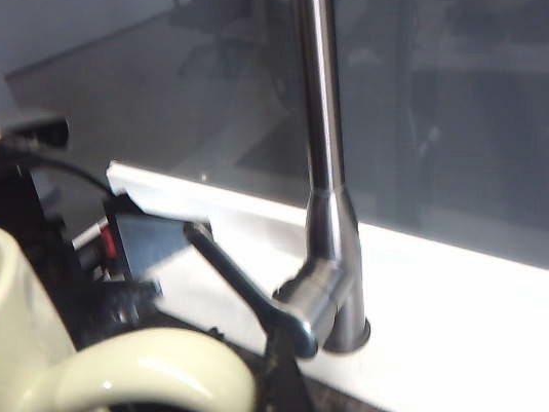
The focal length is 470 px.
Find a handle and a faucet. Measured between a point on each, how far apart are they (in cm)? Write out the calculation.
Handle: at (168, 366), depth ≈ 7.8 cm
Faucet: at (317, 306), depth ≈ 30.4 cm
Difference across the image ≈ 7.0 cm
Depth difference = 30.4 - 7.8 = 22.6 cm
Total distance = √(difference across the image² + depth difference²) = √(7.0² + 22.6²) = 23.7 cm
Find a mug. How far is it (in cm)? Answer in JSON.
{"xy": [21, 363], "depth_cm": 8.1}
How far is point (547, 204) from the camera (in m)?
0.327
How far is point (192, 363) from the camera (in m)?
0.079
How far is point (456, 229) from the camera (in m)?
0.373
